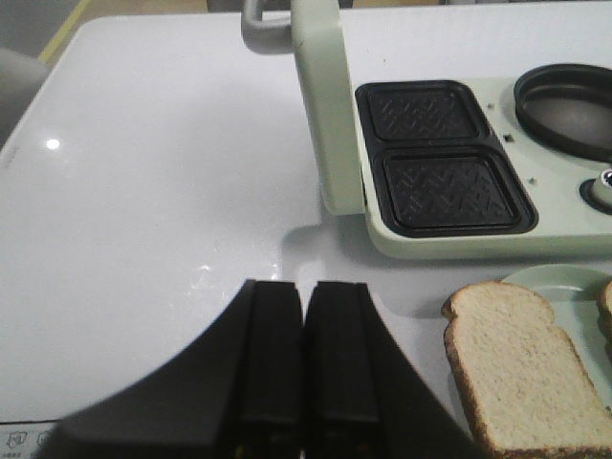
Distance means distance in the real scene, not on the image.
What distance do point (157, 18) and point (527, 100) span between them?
0.634 metres

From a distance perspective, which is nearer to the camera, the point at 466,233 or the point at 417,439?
the point at 417,439

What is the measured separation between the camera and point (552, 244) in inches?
16.25

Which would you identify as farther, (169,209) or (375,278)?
(169,209)

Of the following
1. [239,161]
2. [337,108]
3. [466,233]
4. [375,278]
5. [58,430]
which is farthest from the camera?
[239,161]

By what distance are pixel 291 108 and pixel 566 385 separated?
446 mm

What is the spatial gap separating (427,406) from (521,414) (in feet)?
1.006

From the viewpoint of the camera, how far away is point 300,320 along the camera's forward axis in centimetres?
10.0

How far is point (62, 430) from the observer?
6.3 centimetres

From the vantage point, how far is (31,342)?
1.319 ft

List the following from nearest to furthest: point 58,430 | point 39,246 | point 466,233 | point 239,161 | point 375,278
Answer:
point 58,430 < point 466,233 < point 375,278 < point 39,246 < point 239,161

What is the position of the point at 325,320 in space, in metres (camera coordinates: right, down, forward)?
(0.004, 0.023, 0.097)

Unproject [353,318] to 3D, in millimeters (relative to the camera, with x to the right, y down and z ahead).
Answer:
(10, 23, 98)

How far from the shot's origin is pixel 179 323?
1.353ft

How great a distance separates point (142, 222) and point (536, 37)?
2.205 ft

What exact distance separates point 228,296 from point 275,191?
14.3 centimetres

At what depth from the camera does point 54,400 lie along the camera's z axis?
0.368 meters

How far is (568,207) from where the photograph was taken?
42.3 centimetres

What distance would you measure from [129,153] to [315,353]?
54.1 cm

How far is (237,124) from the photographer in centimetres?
61.4

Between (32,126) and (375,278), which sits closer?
(375,278)

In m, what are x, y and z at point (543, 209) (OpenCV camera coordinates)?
(0.211, 0.001, 0.421)

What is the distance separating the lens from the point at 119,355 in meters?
0.393
